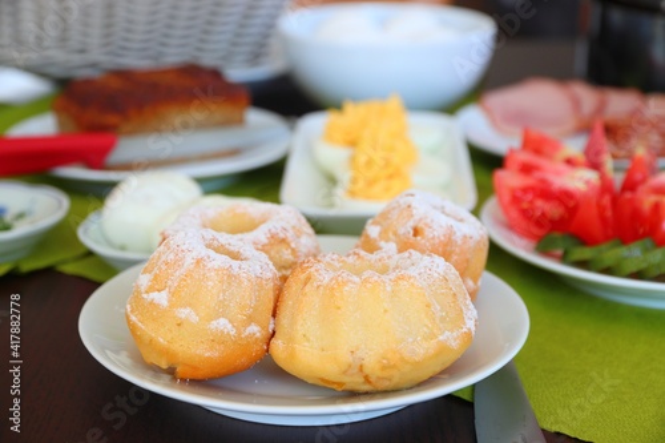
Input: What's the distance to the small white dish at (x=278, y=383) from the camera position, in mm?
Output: About 567 mm from the camera.
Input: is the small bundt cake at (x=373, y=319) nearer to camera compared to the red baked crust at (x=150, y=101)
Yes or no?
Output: Yes.
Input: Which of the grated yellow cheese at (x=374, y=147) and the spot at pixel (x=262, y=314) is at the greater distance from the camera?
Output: It would be the grated yellow cheese at (x=374, y=147).
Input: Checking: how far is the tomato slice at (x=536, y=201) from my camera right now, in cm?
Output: 70.3 cm from the camera.
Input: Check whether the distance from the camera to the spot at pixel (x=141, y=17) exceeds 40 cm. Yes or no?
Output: Yes.
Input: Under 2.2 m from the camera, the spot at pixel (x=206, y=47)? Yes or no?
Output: Yes.
